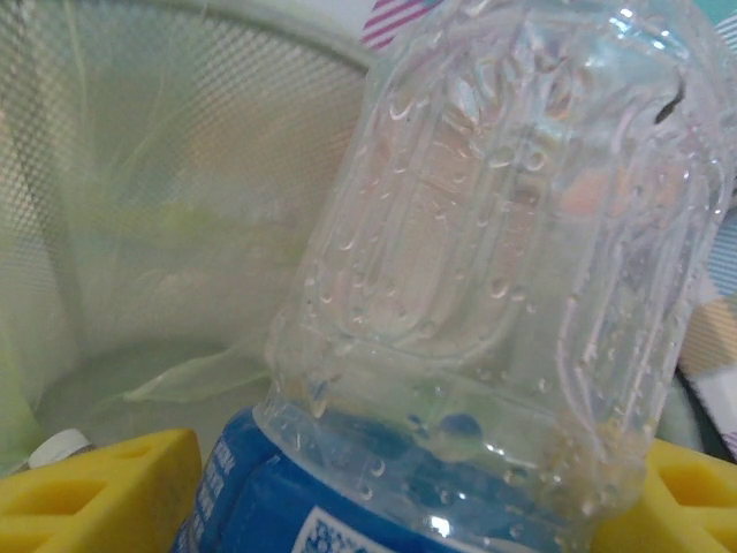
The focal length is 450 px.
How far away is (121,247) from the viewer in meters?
0.195

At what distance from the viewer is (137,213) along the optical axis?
18.3 centimetres

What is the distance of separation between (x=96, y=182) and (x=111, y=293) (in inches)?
2.71

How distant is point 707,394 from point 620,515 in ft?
2.544

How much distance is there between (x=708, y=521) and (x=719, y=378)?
29.98 inches

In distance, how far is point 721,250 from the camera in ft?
2.090

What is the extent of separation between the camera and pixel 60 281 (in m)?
0.197

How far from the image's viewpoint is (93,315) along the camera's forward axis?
0.726ft

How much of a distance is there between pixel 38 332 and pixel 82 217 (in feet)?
0.254

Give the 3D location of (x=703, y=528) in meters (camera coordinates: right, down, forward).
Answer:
(0.042, 0.031, 0.055)

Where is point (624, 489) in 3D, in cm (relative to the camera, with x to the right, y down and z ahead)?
(3.7, 2.9, 6.2)

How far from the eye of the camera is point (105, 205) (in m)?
0.175

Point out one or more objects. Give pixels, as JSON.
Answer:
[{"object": "bin", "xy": [173, 149]}]

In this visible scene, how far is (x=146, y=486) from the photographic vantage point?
0.219ft

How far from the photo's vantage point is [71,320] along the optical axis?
8.60 inches
